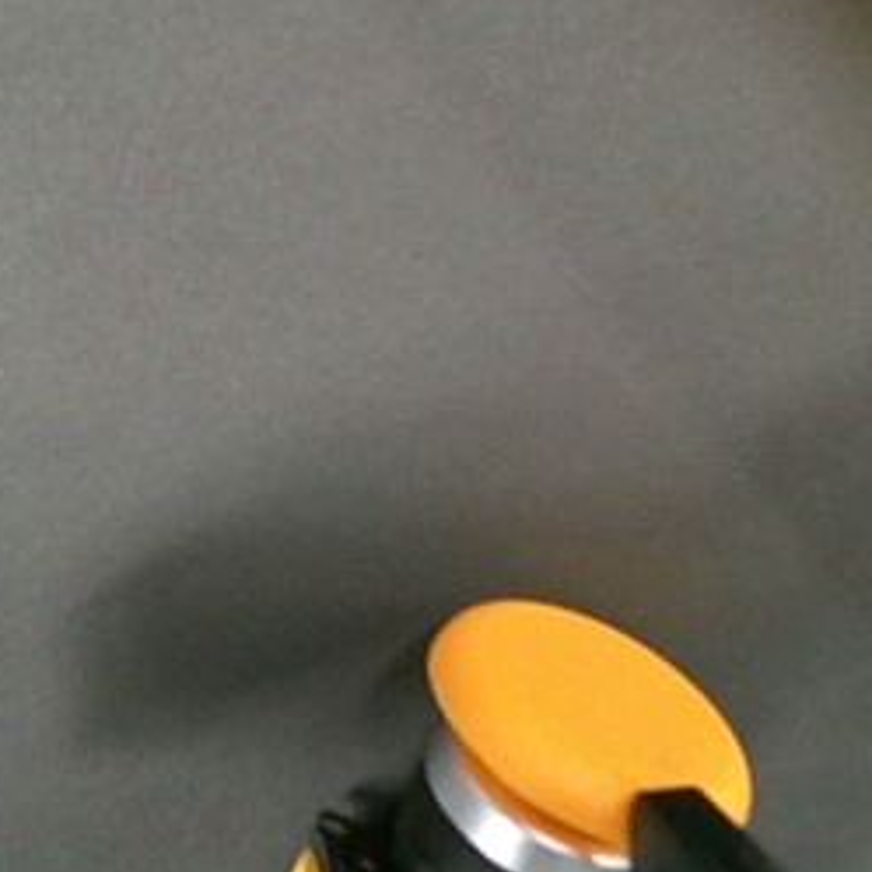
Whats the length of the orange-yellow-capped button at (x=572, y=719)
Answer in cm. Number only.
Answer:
4.0
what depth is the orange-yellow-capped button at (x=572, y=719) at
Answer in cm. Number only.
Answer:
15.5
